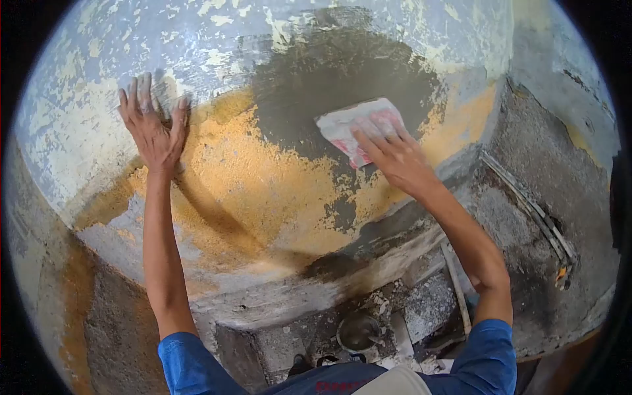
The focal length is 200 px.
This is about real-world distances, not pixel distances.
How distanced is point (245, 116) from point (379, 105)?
0.268 metres

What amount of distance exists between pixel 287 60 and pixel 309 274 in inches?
31.46

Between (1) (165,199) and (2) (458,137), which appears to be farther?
(2) (458,137)

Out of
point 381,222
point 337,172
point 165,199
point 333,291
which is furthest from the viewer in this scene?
point 333,291

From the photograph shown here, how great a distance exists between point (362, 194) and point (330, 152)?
0.667 ft

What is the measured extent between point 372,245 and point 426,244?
0.437 meters

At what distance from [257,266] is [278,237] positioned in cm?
19.2

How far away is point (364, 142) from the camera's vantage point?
33.5cm

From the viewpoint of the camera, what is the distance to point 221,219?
490 millimetres

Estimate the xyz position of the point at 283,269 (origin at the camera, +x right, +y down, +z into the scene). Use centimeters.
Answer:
(-14.1, 27.9, 80.2)

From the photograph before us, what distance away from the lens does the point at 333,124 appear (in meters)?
0.367

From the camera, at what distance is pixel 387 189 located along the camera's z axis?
63.4cm

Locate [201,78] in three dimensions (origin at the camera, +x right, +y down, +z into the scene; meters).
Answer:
(-0.193, -0.205, 0.250)

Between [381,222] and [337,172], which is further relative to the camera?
[381,222]

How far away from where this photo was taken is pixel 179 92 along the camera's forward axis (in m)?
0.249

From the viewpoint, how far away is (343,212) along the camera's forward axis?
2.102ft

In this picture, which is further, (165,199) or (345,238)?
(345,238)

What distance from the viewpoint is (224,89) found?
0.282 m

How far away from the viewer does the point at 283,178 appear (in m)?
0.470

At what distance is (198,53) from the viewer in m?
0.217

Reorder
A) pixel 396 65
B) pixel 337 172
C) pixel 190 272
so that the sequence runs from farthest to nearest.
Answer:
pixel 190 272
pixel 337 172
pixel 396 65

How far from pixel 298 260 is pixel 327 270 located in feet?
0.534

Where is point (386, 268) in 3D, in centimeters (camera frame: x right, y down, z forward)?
(39.9, 39.1, 109.6)
